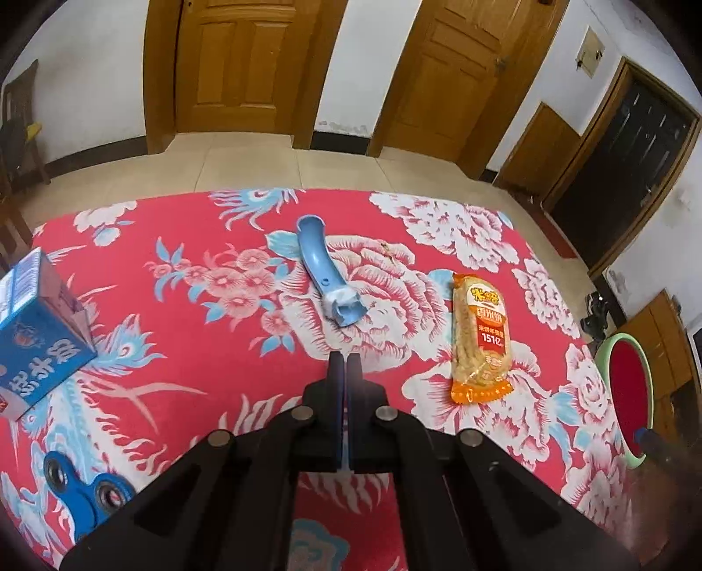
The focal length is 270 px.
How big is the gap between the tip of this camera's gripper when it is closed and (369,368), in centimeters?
2.4

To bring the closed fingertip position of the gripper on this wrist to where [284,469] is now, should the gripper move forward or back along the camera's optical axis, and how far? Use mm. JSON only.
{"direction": "back", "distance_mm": 75}

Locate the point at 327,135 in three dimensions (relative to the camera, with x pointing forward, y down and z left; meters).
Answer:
(1.371, -0.897, 0.117)

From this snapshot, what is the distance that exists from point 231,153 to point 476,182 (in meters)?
1.74

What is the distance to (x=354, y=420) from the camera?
79 millimetres

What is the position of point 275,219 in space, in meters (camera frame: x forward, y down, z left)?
(0.203, -0.056, 0.057)

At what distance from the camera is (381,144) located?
1.50 meters

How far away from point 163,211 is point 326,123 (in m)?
1.44

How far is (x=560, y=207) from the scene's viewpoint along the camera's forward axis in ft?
6.54

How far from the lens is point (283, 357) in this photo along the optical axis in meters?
0.14

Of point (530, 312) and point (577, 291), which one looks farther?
point (577, 291)

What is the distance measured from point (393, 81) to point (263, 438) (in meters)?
1.63

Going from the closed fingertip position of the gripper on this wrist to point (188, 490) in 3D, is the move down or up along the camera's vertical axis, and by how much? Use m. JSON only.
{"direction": "down", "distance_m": 0.017}

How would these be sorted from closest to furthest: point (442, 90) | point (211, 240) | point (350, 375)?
point (350, 375)
point (211, 240)
point (442, 90)

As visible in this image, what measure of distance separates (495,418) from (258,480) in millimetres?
157

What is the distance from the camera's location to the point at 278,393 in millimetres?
128

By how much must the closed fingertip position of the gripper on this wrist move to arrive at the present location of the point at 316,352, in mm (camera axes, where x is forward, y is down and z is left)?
(17, -1, 17)

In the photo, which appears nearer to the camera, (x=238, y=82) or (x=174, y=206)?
(x=174, y=206)

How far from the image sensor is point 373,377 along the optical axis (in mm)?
146

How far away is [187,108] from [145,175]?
562 mm

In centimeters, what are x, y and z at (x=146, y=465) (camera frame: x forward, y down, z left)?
(8.4, 8.6, 10.0)

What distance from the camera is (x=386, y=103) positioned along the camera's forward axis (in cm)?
126.4

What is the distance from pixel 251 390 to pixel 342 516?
8.0 centimetres

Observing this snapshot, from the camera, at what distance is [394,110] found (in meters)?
1.32

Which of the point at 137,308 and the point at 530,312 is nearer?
the point at 137,308

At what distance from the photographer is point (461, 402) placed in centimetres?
14.0

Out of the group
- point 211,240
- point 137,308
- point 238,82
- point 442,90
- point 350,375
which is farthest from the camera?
point 442,90
